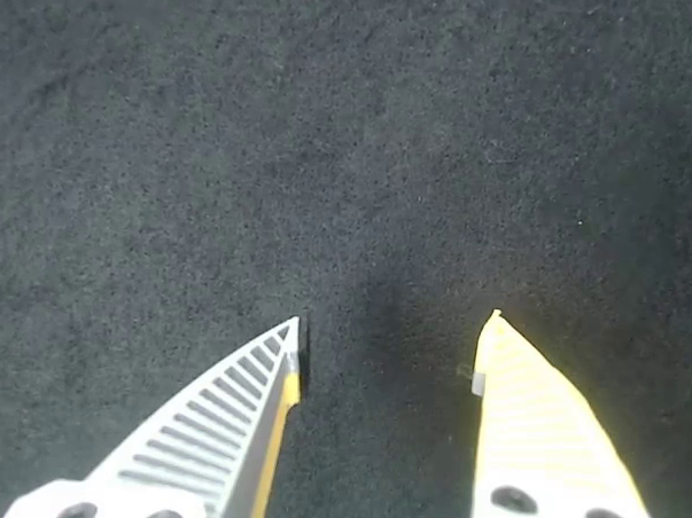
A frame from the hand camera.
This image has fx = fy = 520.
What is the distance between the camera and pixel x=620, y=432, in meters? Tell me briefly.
Roughly 0.156 m.
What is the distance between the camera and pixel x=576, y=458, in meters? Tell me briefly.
Roughly 0.080 m.
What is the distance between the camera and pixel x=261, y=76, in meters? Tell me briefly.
Roughly 0.152 m.
